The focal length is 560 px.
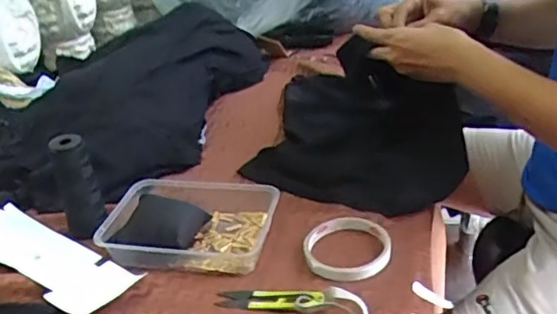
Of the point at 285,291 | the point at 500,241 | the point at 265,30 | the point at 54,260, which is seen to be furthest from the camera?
the point at 265,30

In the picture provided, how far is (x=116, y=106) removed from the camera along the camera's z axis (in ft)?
2.46

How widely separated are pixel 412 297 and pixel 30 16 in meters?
0.75

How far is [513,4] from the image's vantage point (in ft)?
2.71

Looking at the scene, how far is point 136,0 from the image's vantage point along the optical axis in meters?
1.45

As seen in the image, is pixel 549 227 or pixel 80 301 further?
pixel 549 227

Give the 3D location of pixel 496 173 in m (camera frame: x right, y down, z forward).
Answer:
(0.354, 0.027, 0.909)

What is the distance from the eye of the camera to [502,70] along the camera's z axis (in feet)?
1.98

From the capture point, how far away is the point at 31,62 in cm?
89.7

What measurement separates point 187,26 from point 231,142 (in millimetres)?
230

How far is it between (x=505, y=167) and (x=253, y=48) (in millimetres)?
534

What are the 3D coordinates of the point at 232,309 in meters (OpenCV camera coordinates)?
(-0.042, 0.139, 0.512)

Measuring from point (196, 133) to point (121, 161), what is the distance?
0.16m

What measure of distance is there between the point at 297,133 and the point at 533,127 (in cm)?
33.6

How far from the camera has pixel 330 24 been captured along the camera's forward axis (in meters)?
1.25

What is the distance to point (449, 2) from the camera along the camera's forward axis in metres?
0.81

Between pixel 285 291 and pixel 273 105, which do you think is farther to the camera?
pixel 273 105

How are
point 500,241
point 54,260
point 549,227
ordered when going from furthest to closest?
point 500,241 > point 549,227 > point 54,260

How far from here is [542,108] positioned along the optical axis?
58.8cm

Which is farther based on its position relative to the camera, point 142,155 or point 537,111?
point 142,155

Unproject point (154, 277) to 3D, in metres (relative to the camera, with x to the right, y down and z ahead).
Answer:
(-0.123, 0.119, 0.553)

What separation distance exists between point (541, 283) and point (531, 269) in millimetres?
28

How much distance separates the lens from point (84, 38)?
1090 millimetres
